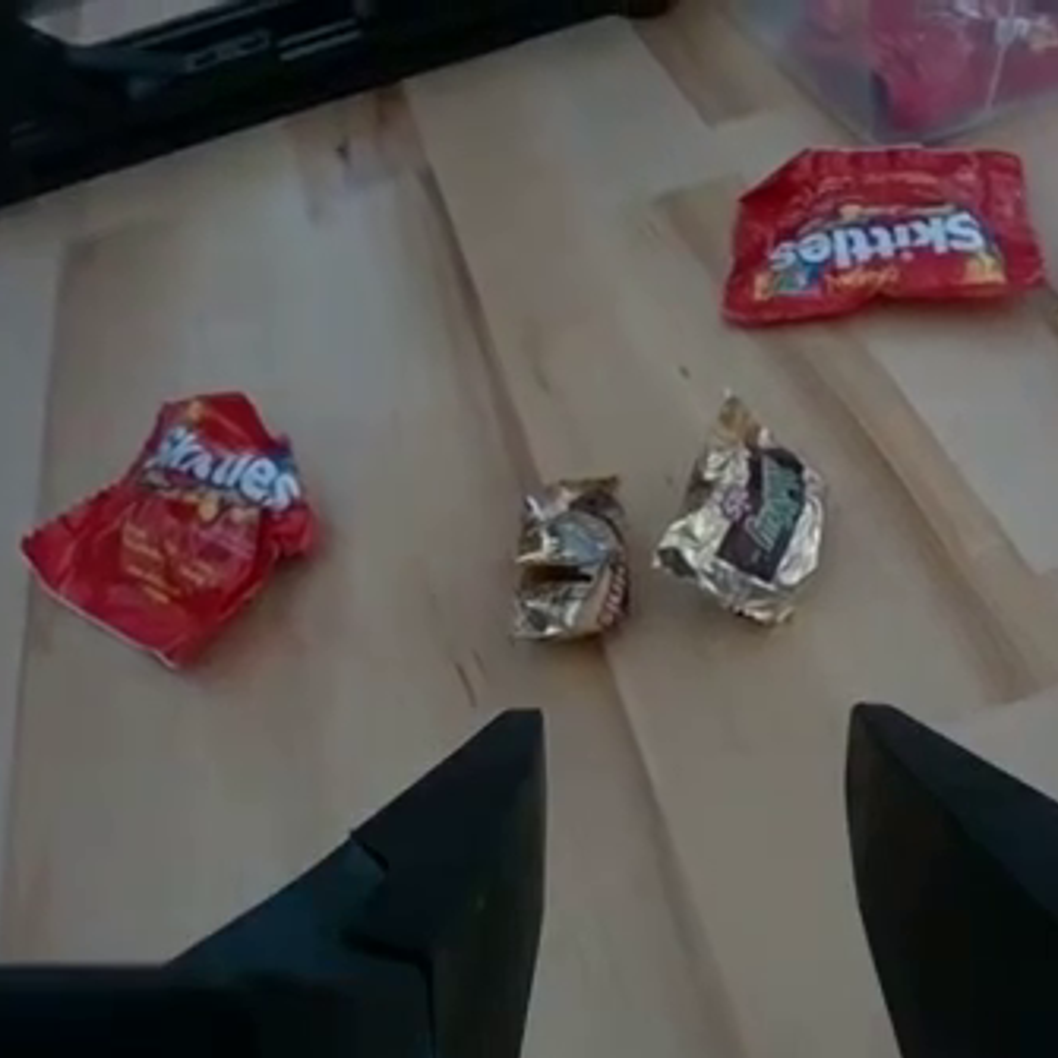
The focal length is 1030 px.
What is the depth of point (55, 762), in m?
0.23
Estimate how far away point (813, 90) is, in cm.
35.1
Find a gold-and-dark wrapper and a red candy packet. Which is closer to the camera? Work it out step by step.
Gold-and-dark wrapper: at (737, 547), depth: about 21.6 cm
Red candy packet: at (156, 557), depth: about 25.5 cm
Compare the depths: 21.6 < 25.5
Closer: gold-and-dark wrapper
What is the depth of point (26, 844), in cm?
22.2
